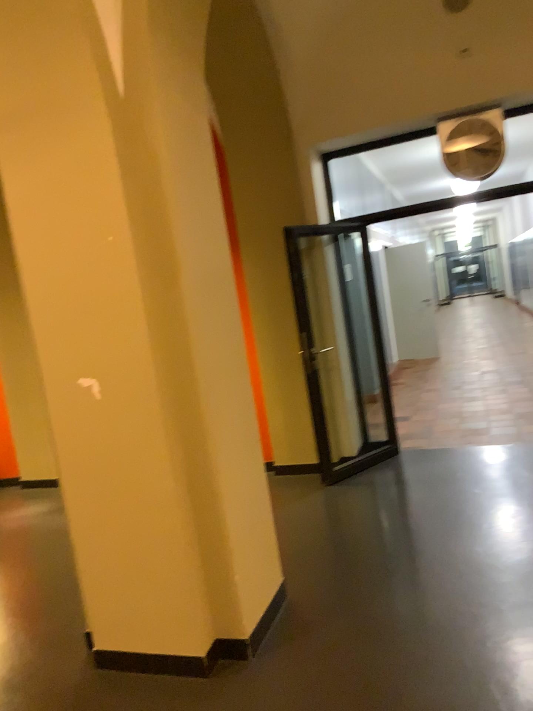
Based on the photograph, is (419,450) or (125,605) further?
(419,450)

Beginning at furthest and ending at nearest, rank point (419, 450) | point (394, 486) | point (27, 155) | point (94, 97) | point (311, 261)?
1. point (419, 450)
2. point (311, 261)
3. point (394, 486)
4. point (27, 155)
5. point (94, 97)

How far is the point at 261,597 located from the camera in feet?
8.92

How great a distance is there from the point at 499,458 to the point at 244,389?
8.62ft

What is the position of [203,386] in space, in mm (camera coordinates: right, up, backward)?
(-259, -159, -2451)

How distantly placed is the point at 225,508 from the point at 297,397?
2.47 meters

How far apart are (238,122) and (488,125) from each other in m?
1.90

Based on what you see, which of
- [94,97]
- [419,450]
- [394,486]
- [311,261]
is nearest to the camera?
[94,97]

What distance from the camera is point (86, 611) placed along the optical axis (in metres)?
2.62

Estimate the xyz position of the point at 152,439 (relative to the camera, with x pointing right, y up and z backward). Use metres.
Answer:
(-0.45, -0.36, -2.37)

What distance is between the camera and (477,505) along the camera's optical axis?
3.72 m

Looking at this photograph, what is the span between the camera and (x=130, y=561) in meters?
2.50

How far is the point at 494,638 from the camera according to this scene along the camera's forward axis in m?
2.38

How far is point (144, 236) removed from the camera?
2367mm

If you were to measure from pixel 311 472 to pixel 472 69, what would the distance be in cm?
331

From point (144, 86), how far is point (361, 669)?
244 cm

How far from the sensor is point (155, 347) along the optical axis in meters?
2.39

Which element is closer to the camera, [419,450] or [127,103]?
[127,103]

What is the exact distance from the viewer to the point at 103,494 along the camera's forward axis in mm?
2504

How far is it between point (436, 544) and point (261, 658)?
126 centimetres

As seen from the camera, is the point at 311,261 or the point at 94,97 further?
the point at 311,261

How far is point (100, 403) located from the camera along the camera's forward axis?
2441 mm

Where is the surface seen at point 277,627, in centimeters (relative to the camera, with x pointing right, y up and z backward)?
(6, -127, -269)
